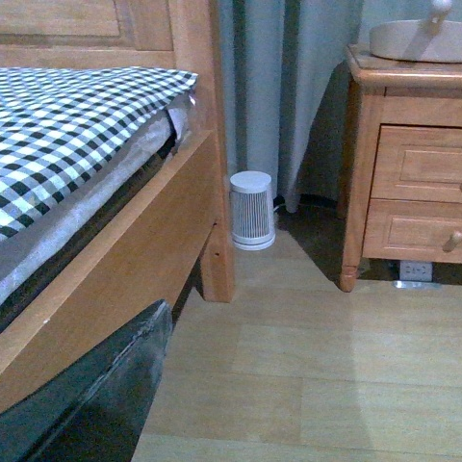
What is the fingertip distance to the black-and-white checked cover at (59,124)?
About 319mm

